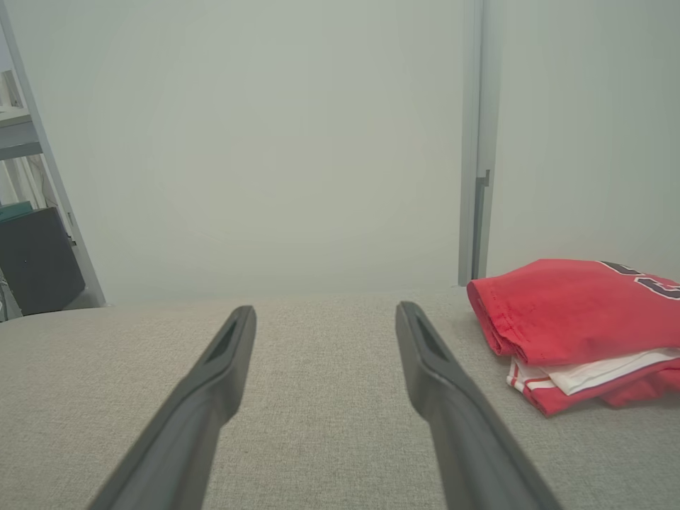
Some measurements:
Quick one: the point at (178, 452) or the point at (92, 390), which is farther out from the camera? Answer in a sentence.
The point at (92, 390) is farther.
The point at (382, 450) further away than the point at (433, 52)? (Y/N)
N
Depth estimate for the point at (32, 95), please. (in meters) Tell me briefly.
Maybe 0.776 m.
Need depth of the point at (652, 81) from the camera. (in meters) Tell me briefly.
Somewhere near 0.687 m.
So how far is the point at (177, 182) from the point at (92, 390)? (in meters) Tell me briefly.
Looks like 0.586 m.
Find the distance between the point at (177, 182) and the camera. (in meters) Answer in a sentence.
That's 0.818 m.
